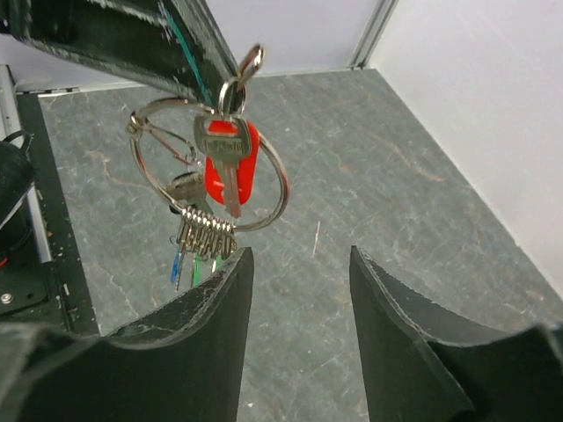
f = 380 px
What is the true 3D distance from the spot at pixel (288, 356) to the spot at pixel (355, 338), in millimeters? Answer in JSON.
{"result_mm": 100}
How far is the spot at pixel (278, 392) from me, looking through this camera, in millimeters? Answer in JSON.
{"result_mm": 447}
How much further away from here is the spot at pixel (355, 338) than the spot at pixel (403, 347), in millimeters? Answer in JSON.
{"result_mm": 442}
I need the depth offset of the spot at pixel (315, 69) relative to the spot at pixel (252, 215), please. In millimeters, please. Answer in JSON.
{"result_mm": 331}
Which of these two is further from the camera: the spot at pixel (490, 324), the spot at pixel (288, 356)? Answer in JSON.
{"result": "spot at pixel (490, 324)"}
